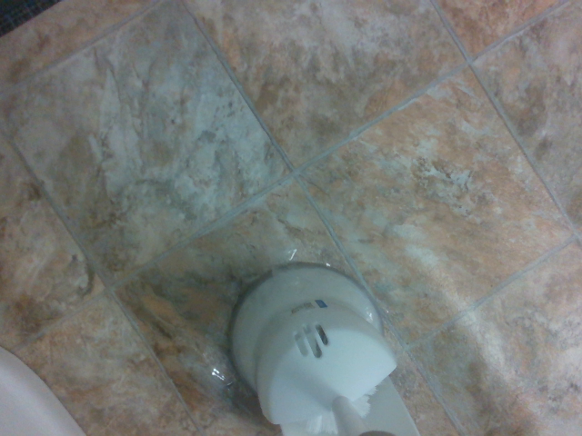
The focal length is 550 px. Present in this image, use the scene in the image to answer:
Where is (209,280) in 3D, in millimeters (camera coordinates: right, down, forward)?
(-77, 63, 506)

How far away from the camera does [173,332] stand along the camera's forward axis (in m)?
0.503

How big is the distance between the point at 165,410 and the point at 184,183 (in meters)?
0.207

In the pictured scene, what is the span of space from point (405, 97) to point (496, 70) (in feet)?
0.300

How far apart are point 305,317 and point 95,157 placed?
0.249 m

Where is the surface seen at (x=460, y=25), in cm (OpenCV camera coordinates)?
(15.7, -17.5, 52.2)

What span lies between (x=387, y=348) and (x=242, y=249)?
7.51 inches

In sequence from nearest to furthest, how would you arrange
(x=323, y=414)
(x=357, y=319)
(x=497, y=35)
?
(x=323, y=414) → (x=357, y=319) → (x=497, y=35)

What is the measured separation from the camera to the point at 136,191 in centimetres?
49.9

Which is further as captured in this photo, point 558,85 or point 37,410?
point 558,85

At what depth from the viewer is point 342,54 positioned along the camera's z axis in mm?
511

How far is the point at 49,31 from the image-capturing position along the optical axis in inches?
19.22

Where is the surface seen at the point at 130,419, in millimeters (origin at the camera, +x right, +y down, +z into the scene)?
(-147, 187, 502)

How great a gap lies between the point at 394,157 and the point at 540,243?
163 mm

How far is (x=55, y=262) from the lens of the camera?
0.494 metres

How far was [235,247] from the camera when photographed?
1.666 ft

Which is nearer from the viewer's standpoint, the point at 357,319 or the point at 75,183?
the point at 357,319

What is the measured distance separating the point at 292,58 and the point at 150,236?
208 millimetres

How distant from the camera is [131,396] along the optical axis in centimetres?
50.1

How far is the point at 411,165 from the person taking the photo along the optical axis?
51.8 cm

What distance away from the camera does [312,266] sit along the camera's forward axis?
1.679ft

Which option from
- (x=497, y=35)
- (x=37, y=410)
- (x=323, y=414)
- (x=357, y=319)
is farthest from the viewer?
(x=497, y=35)
